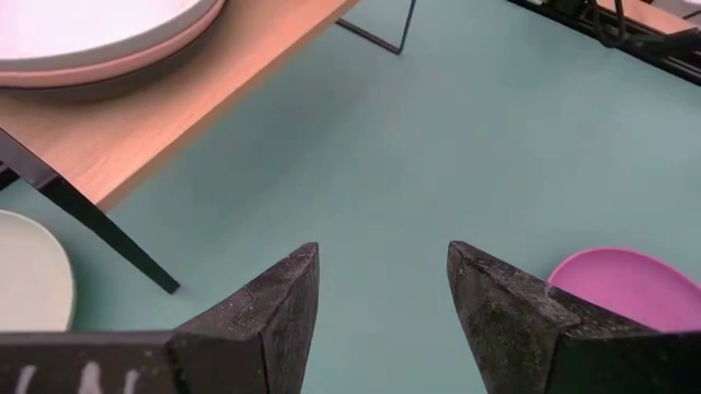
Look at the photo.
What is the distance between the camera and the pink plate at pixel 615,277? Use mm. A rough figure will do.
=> 344
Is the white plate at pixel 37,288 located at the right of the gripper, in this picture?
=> Nope.
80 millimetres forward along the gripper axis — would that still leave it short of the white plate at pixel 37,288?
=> Yep.
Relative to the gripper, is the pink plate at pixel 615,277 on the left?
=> Nope.
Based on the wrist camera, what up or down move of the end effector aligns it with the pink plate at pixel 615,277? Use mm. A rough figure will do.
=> down by 132
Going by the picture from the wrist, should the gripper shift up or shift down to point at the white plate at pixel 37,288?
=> down
